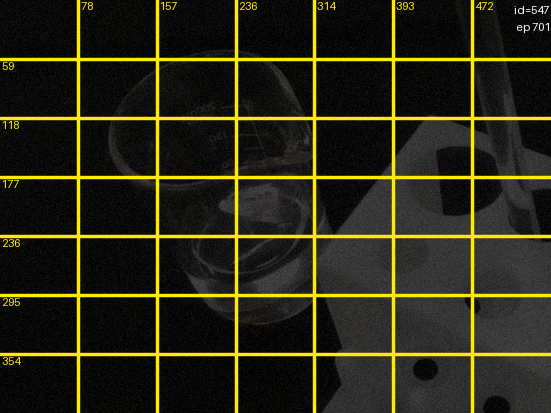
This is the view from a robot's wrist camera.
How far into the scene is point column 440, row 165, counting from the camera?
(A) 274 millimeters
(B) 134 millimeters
(A)

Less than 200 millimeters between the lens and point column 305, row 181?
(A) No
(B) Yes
(A)

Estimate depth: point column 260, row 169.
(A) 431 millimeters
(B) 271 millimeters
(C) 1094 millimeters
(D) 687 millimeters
(B)

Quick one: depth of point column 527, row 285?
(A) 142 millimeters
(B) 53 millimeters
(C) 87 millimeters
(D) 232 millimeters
(D)

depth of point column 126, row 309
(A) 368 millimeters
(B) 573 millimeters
(A)

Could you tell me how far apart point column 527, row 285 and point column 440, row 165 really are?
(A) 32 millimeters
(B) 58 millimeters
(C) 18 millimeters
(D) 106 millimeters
(B)

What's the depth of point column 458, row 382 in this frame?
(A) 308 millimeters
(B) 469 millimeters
(A)

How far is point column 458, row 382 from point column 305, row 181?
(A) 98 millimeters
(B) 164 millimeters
(A)

